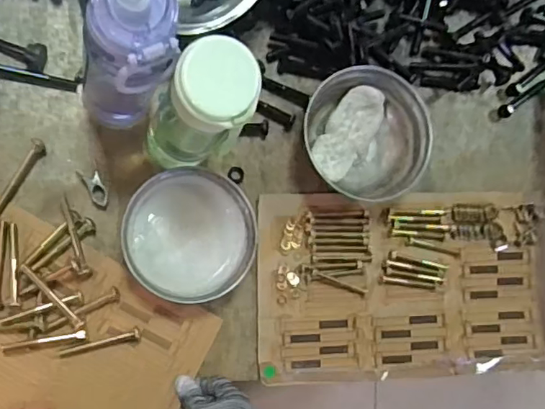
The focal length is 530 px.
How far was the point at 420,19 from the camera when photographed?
0.741 meters

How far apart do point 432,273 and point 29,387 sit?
503mm

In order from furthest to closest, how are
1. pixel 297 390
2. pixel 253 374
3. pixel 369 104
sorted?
pixel 297 390, pixel 369 104, pixel 253 374

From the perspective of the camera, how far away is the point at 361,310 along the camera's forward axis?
2.193 feet

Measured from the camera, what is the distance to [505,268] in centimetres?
74.6

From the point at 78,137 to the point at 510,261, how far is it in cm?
55.8

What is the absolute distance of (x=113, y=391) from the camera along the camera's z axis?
0.548 m

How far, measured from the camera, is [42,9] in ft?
1.942

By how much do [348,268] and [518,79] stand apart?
33.0 cm

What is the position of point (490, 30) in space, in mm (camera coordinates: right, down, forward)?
(247, -198, 757)

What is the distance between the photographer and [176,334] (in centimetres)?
58.8

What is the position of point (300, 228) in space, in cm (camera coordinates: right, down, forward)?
(2.8, 3.3, 65.4)

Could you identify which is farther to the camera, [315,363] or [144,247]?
[315,363]

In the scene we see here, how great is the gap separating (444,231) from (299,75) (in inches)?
10.29

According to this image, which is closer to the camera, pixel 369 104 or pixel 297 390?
pixel 369 104

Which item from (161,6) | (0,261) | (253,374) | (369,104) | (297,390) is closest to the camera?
(161,6)

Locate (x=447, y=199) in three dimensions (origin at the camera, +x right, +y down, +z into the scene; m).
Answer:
(0.203, 0.003, 0.721)

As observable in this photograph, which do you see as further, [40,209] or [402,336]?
[402,336]

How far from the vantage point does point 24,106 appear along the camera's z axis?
0.569m

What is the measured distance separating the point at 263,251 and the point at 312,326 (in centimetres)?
11.0

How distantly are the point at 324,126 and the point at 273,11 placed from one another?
0.475 ft

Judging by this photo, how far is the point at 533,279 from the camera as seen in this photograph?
2.500ft

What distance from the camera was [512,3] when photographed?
0.800 m
